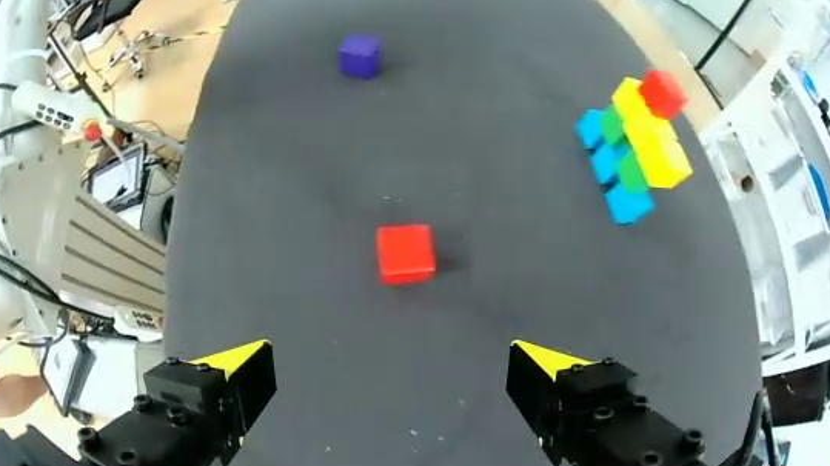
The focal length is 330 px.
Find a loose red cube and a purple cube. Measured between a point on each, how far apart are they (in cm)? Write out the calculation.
Loose red cube: at (407, 252), depth ~ 19.2 cm
Purple cube: at (359, 56), depth ~ 25.9 cm
Gap across the image ~ 17.5 cm
Depth gap = 25.9 - 19.2 = 6.7 cm
Total distance = sqrt(gap across the image**2 + depth gap**2) = sqrt(17.5**2 + 6.7**2) = 18.7 cm
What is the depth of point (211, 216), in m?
0.22
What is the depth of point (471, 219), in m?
0.24
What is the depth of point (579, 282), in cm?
22.8
